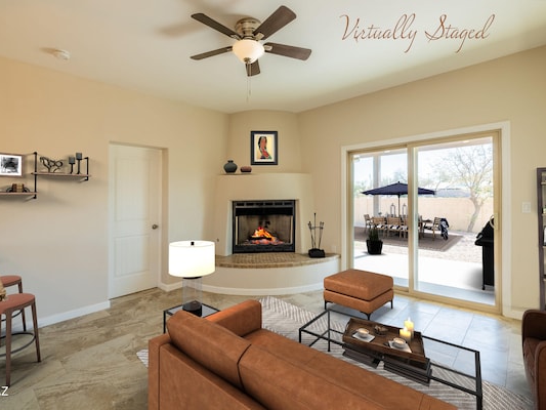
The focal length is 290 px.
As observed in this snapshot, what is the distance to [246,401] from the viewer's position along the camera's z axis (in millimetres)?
1101

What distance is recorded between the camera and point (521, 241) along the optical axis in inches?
132

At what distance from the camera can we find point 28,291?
9.59 feet

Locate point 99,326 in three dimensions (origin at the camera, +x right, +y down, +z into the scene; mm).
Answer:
(-1928, 1349, 3031)

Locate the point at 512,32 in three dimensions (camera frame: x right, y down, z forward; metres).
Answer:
(2.23, -1.61, 2.85)

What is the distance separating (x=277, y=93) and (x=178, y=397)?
386cm

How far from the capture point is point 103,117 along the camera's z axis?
11.6ft

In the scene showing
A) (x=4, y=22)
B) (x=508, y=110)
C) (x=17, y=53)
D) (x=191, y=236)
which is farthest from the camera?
(x=191, y=236)

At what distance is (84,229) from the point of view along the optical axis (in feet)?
11.1

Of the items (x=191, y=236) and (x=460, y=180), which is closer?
(x=460, y=180)

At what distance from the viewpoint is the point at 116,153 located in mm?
3861

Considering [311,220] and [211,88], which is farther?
[311,220]

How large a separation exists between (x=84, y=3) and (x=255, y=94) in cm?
242

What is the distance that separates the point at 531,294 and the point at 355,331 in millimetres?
2373

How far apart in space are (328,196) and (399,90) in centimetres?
182

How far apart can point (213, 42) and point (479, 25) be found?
7.91ft

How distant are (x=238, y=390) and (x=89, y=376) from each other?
1740 mm

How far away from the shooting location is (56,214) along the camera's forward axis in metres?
3.14

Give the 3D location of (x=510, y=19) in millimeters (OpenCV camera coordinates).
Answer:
(2043, -1601, 2635)

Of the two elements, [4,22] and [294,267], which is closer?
[4,22]

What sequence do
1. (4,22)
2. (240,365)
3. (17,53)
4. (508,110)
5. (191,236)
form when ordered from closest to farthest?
(240,365) → (4,22) → (17,53) → (508,110) → (191,236)

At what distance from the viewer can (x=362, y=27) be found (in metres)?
2.60

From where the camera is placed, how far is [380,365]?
2.41m
